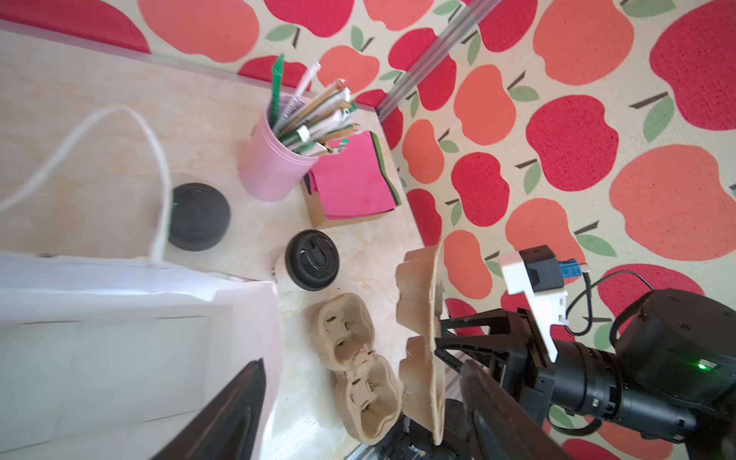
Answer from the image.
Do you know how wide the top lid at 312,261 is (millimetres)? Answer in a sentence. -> The width across the top lid at 312,261 works out to 81 millimetres.
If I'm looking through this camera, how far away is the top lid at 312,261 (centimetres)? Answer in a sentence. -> The camera is separated from the top lid at 312,261 by 37.7 centimetres.
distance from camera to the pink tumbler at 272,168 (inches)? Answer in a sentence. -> Measured from the camera, the pink tumbler at 272,168 is 16.1 inches away.
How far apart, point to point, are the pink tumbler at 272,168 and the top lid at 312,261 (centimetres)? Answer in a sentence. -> As the crow flies, the pink tumbler at 272,168 to the top lid at 312,261 is 15.5 centimetres.
